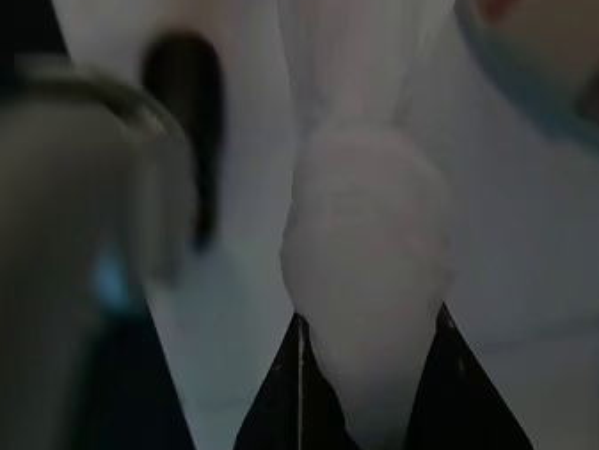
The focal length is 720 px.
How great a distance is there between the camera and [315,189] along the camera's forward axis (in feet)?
0.265

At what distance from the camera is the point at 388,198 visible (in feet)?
0.258

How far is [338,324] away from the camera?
0.075 metres

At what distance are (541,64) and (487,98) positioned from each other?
0.161 ft

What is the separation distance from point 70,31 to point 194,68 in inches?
4.48

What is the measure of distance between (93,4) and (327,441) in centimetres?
57.7

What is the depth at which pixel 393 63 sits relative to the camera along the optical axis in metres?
0.101

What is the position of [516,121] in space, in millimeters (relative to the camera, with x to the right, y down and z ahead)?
(180, -86, 596)

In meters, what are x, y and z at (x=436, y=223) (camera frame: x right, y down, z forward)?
(0.015, 0.000, 0.081)

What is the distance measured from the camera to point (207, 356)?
0.657 meters

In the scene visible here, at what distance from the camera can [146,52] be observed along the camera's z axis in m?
0.596

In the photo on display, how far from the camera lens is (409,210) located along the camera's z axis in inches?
3.11

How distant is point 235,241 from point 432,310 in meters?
0.552

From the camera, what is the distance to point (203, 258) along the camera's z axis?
24.94 inches

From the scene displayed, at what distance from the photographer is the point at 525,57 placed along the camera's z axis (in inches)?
22.28

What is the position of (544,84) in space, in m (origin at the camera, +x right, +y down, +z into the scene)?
(0.198, -0.114, 0.577)
